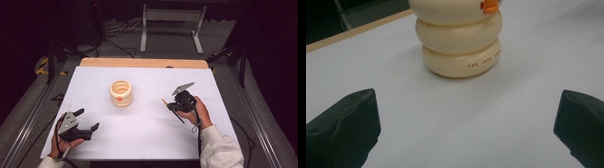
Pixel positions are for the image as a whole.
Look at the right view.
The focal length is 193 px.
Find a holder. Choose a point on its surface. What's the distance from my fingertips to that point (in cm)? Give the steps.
Where the fingertips would meet: pixel (462, 97), depth ~ 10.8 cm
Holder: pixel (459, 41), depth ~ 19.7 cm
Forward = object depth - fingertip depth = 19.7 - 10.8 = 8.9 cm
Right of the fingertips ~ 0.1 cm
Down from the fingertips ~ -6.1 cm
Straight-line distance = sqrt(forward**2 + right**2 + down**2) = sqrt(8.9**2 + 0.1**2 + (-6.1)**2) = 10.8 cm
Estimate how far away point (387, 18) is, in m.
0.460
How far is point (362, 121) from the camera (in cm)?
7.8
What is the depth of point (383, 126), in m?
0.193
